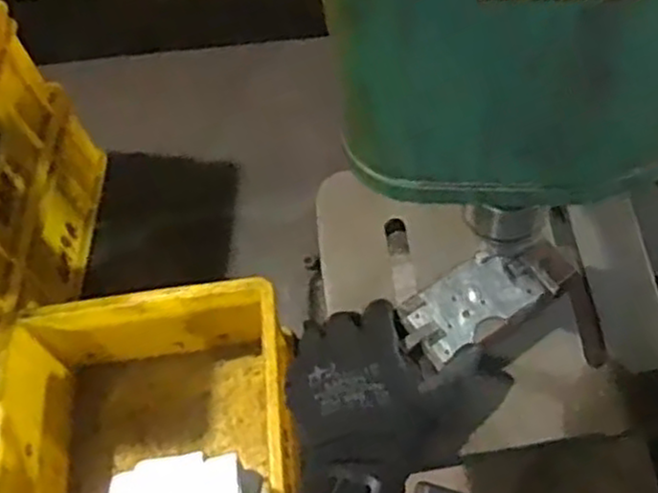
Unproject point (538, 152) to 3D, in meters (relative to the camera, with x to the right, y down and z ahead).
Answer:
(0.075, -0.033, 0.250)

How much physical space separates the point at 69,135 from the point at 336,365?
1.894ft

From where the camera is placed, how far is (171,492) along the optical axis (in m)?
0.596

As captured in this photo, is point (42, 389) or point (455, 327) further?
point (42, 389)

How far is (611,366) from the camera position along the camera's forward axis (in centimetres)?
50.3

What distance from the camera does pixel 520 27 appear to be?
20.4 cm

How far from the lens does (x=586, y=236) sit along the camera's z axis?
1.814 feet

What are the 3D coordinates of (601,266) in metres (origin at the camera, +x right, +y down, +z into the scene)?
(0.215, 0.015, 0.543)

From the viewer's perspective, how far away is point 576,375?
1.652 feet

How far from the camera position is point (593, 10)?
0.650 ft

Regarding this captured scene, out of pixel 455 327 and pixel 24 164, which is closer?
pixel 455 327

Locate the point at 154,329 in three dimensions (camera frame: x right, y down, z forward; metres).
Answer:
(-0.176, 0.091, 0.830)

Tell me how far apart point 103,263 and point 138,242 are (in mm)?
45

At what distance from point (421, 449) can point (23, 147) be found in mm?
568

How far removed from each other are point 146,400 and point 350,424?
459mm

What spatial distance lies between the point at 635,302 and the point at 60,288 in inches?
25.59

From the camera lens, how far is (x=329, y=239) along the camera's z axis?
1.909ft

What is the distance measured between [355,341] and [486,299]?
0.327 ft

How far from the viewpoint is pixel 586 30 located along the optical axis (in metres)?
0.204

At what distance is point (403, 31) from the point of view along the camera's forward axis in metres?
0.214
